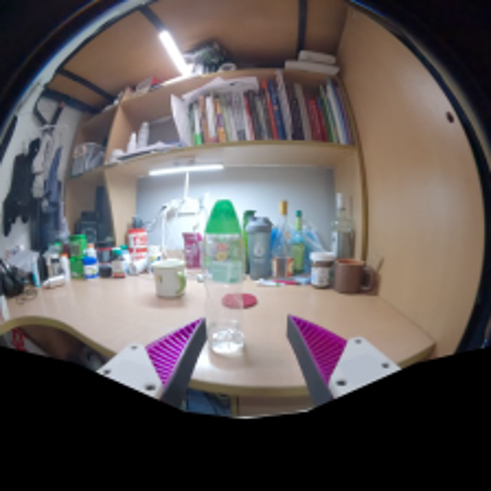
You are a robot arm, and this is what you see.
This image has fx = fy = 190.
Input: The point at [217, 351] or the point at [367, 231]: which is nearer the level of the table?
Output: the point at [217, 351]
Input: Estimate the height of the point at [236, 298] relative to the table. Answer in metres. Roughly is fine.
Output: about 0.09 m
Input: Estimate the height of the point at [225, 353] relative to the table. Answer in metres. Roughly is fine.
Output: about 0.00 m
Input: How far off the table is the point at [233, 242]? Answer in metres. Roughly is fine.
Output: about 0.17 m
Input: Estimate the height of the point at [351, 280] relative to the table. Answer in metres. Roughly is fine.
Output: about 0.04 m
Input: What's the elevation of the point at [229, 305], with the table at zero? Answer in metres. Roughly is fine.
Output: about 0.08 m
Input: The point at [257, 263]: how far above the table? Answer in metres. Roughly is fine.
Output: about 0.06 m
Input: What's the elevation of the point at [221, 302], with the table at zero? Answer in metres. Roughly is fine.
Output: about 0.09 m
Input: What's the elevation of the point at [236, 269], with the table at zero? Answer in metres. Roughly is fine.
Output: about 0.13 m
